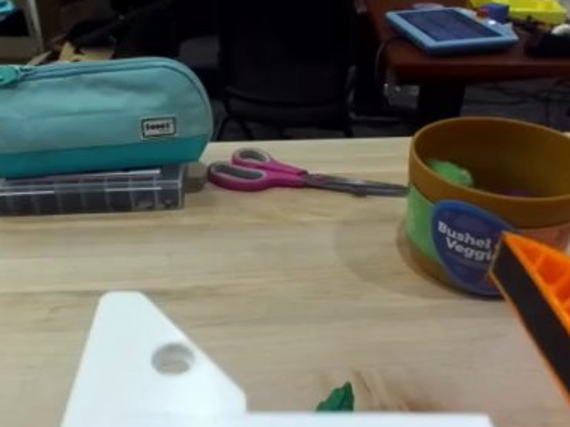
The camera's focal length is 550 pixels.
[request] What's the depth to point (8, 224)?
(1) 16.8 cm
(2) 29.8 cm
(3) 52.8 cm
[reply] (3) 52.8 cm
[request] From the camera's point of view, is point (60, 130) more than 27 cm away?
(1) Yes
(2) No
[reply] (1) Yes
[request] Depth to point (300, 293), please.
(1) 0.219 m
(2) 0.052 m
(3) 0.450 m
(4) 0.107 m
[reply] (3) 0.450 m
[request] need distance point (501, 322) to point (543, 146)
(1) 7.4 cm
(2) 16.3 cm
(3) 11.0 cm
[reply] (2) 16.3 cm
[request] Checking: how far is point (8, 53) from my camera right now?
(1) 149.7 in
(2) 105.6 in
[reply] (1) 149.7 in
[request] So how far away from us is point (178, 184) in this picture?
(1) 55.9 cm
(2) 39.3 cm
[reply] (1) 55.9 cm
